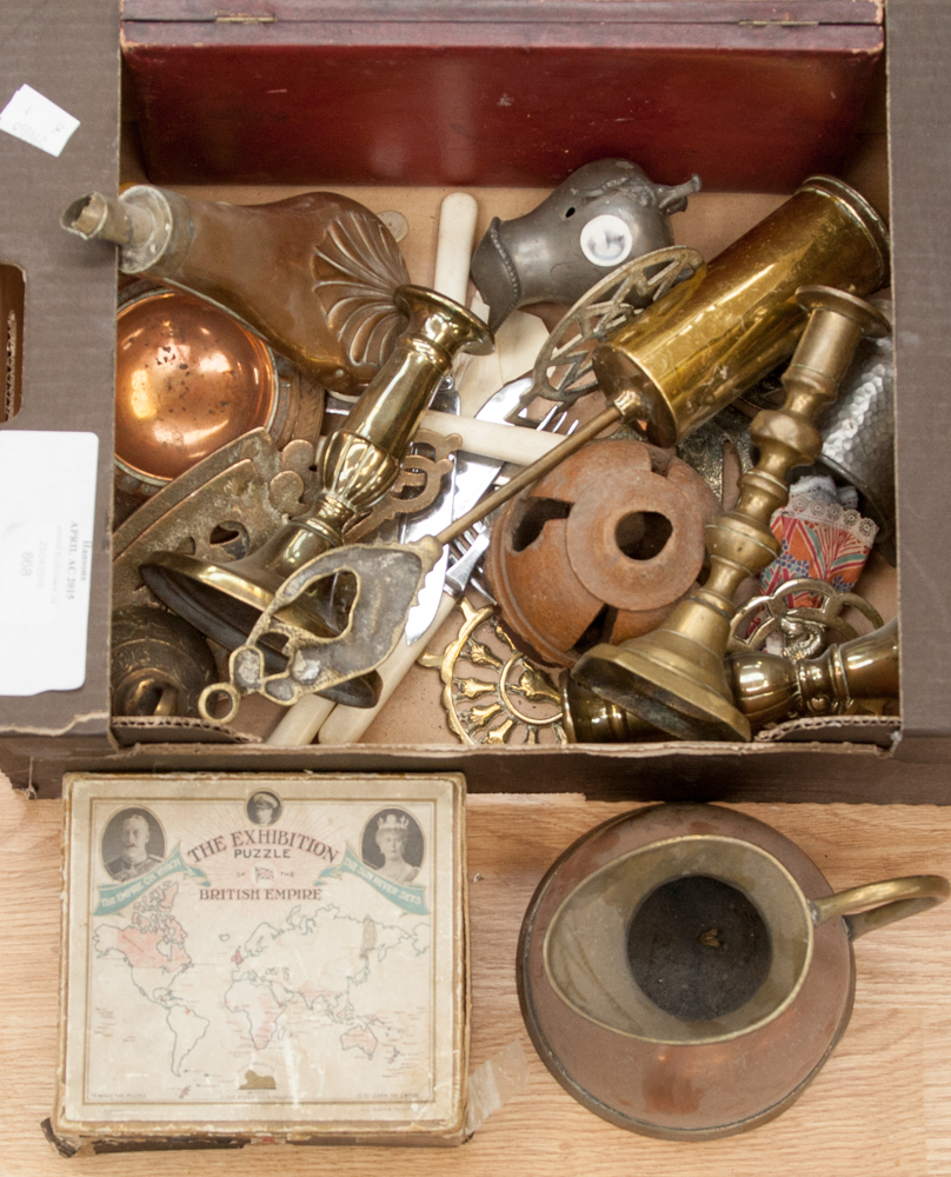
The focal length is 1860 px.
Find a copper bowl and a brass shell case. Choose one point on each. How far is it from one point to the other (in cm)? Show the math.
Copper bowl: at (186, 386), depth ≈ 91.2 cm
Brass shell case: at (742, 310), depth ≈ 86.1 cm
Gap in the image plane ≈ 26.6 cm
Depth gap = 91.2 - 86.1 = 5.1 cm
Straight-line distance = √(gap in the image plane² + depth gap²) = √(26.6² + 5.1²) = 27.1 cm
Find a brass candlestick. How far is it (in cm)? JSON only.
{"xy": [735, 544], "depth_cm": 82.7}
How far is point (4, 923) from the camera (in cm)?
88.2
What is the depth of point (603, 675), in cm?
82.8
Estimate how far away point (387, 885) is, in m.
0.824
